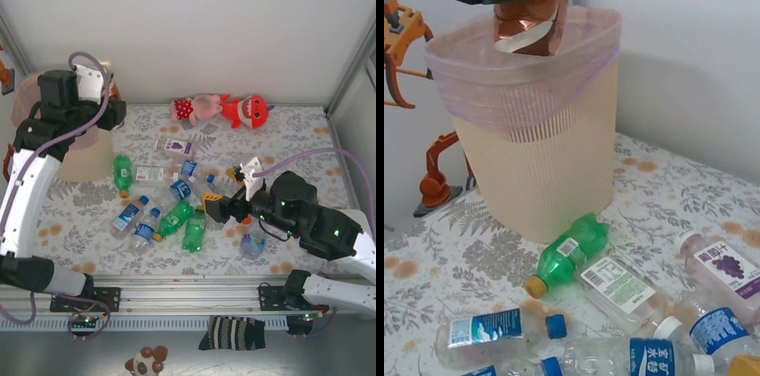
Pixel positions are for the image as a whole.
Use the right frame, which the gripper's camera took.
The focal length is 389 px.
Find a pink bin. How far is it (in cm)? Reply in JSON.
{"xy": [530, 129], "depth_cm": 47.9}
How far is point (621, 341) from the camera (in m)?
0.441
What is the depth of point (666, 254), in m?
0.600
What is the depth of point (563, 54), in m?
0.432
